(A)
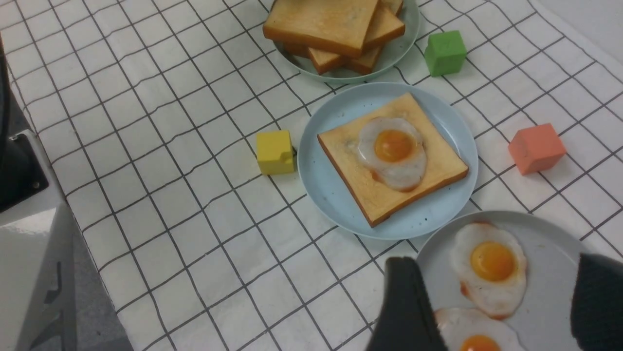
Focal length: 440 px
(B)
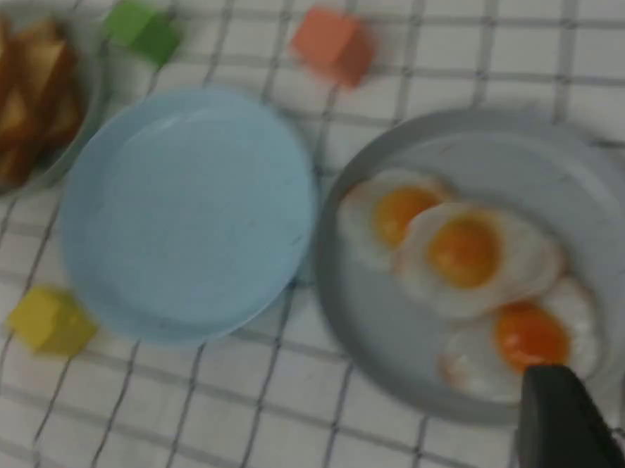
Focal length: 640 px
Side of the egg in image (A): right.
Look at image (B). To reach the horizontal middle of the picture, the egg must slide left.
